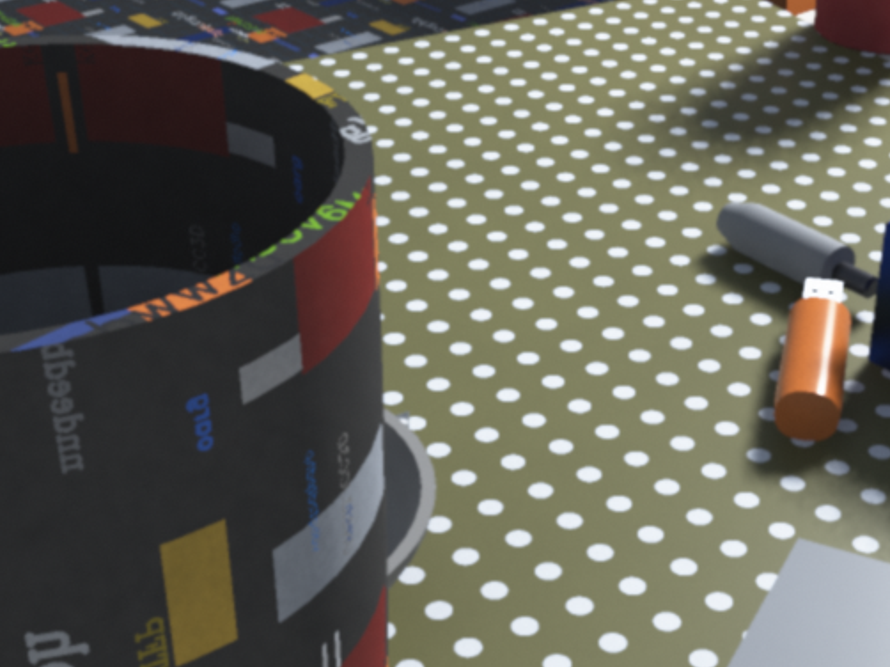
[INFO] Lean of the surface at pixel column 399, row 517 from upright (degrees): 36
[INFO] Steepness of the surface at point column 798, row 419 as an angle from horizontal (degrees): 90
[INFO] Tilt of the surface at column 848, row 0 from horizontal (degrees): 90
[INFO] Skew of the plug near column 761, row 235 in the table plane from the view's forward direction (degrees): 36
